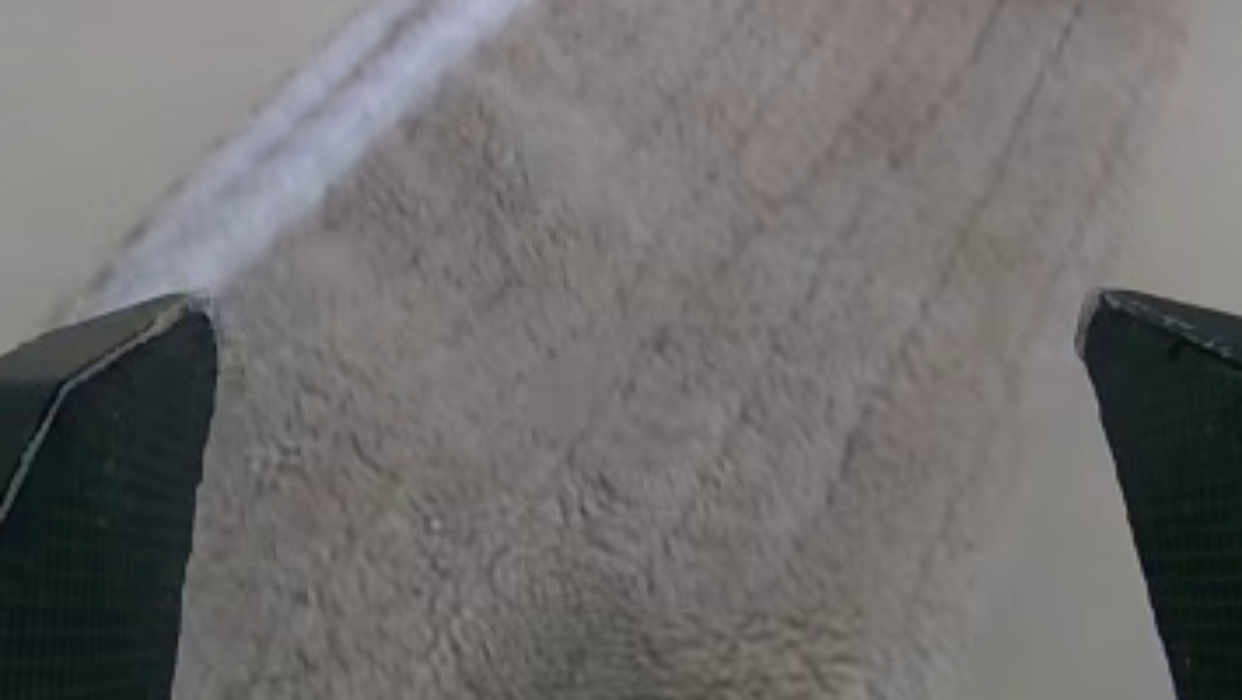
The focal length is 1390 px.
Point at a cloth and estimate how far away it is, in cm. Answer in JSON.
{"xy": [645, 278], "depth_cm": 17.0}
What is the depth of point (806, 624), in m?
0.141
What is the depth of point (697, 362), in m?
0.162
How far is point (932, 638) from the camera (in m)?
0.142
